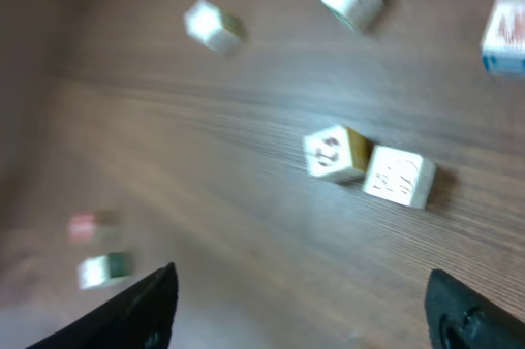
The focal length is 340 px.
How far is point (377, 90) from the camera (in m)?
0.249
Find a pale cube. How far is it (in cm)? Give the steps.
Position in the image: (402, 171)
Edge pixels: (369, 168), (431, 185)
Apparent size = sqrt((431 - 369)^2 + (185 - 168)^2) = 64 px
True size ≈ 4.0 cm
Distance from the camera = focal length * true size / apparent size = 340 * 4.0 / 64 = 21.2 cm
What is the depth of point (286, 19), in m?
0.315
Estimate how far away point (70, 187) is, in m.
0.517
